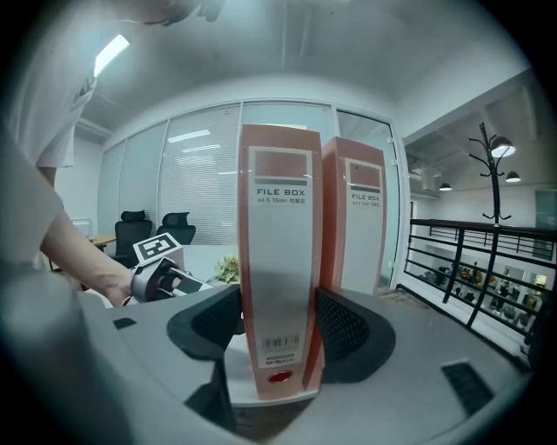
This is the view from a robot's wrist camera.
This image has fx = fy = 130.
Which has the larger depth value, the surface at (276, 160) or the surface at (329, 235)? Return JSON. Answer: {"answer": "surface at (329, 235)"}
For this image, determine the depth of the surface at (305, 213). Measure in centimetres. No need to be exact. Return JSON. Answer: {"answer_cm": 8}
In this image, which is closer: the surface at (392, 185) or the surface at (289, 272)? Return JSON. Answer: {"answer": "surface at (289, 272)"}
For this image, determine the depth of the surface at (201, 296). Measure in centimetres. No need to be exact. Return JSON. Answer: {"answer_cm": 6}
Distance of the surface at (251, 284) from the lens (centimetres)? No need to be exact. Return JSON. Answer: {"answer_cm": 8}
How distant is the surface at (276, 160) from the surface at (251, 284) (centimetres)? No need to be exact. Return JSON. Answer: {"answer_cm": 8}
